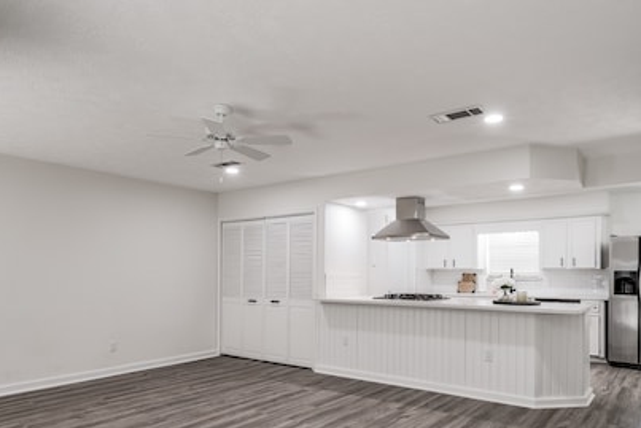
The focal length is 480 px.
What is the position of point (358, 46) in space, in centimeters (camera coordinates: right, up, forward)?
(22, 93, 276)

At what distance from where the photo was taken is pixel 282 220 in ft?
23.2

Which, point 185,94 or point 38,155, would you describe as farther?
point 38,155

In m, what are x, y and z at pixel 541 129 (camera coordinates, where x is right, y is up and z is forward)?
(1.96, 0.74, 4.21)

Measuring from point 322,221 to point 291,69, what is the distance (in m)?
3.60

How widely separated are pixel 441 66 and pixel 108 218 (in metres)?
4.95

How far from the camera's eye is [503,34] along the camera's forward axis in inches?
101

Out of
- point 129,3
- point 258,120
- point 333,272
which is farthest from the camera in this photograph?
point 333,272

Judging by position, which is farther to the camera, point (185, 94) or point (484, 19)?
point (185, 94)

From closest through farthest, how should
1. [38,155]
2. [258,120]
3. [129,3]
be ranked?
[129,3]
[258,120]
[38,155]

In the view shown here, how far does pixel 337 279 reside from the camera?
21.9 feet

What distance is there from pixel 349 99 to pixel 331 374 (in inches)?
151

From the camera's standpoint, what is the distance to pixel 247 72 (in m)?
3.13

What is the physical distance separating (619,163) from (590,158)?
11.1 inches

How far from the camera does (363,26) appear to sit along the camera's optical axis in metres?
2.53

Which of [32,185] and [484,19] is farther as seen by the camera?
[32,185]

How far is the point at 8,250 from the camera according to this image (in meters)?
5.50

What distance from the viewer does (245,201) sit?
7415 millimetres

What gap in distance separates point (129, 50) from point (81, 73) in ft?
1.84

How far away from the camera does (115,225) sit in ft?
21.2

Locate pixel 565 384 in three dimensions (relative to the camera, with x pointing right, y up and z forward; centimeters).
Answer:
(240, -167, 453)

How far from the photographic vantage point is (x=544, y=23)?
2.44 metres

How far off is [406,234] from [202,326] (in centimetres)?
354
